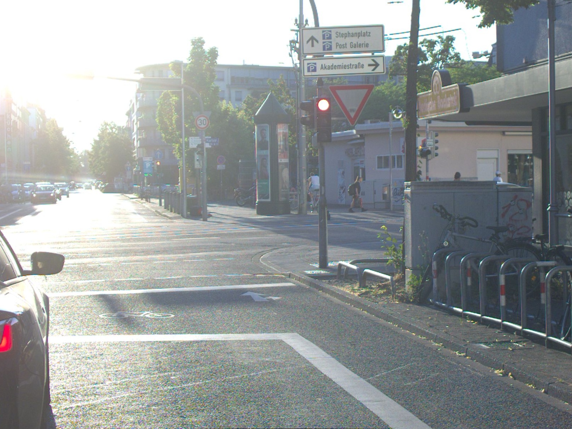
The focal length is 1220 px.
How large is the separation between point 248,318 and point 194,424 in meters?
6.47

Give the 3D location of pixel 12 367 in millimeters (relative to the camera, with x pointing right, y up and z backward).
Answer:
(-1098, -610, -4910)

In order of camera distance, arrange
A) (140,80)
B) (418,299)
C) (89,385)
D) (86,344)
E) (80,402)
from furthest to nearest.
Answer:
(140,80), (418,299), (86,344), (89,385), (80,402)

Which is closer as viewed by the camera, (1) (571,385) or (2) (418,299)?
(1) (571,385)

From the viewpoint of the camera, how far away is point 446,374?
10.2m

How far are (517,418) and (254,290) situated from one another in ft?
33.3

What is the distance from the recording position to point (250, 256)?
2611 centimetres

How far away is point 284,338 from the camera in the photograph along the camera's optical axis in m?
12.5

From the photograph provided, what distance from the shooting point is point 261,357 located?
36.4 ft

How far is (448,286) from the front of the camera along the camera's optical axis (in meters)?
14.6

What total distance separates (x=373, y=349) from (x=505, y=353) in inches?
55.4

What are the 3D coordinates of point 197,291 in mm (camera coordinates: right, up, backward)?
(-1281, -1113, -17762)

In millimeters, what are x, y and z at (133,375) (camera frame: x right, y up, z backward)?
(-1240, -1305, -9993)

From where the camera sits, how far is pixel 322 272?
20.7m

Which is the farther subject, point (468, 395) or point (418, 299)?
point (418, 299)

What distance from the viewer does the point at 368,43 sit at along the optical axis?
21.9m

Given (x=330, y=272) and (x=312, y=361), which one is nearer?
(x=312, y=361)

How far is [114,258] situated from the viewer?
25.2 m

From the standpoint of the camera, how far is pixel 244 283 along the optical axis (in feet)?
62.9

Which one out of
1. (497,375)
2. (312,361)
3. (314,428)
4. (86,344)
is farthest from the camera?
(86,344)

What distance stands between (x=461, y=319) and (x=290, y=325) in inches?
74.3

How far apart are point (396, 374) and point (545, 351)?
4.95 feet

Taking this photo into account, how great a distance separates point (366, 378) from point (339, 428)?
2.04 meters
